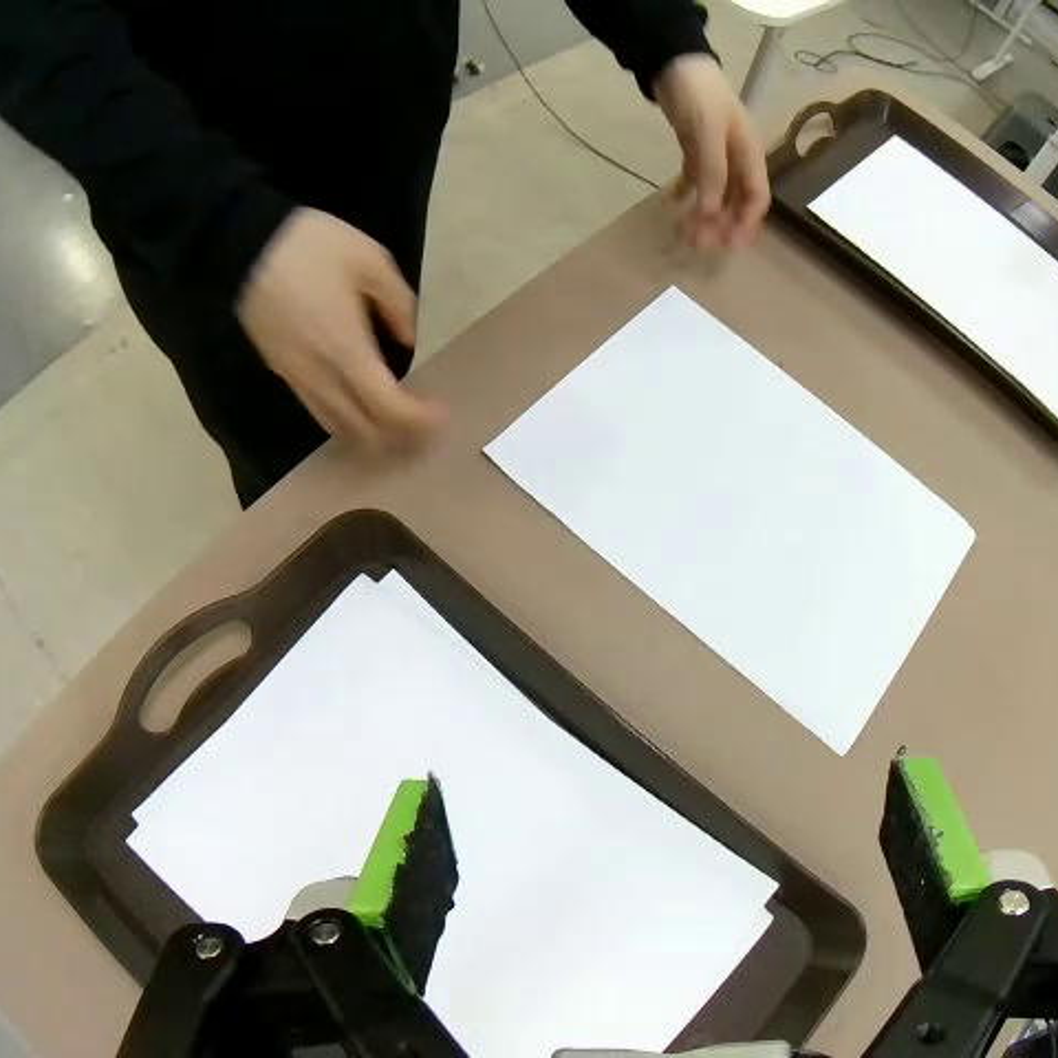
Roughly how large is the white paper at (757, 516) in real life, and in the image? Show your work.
Physical size ≈ 29.5 cm
Opposite edges: (577, 367), (911, 645)
Size in the image = sqrt((911 - 577)^2 + (645 - 367)^2) = 435 px
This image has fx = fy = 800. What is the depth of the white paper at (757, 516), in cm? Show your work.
Distance from the camera = focal length * physical size / size in the image = 800 * 29.5 / 435 = 54.3 cm
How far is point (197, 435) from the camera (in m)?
1.400
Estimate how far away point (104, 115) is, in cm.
33.1
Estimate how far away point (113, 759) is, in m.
0.358
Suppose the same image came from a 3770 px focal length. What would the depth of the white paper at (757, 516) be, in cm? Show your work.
Distance from the camera = focal length * physical size / size in the image = 3770 * 29.5 / 435 = 255.7 cm
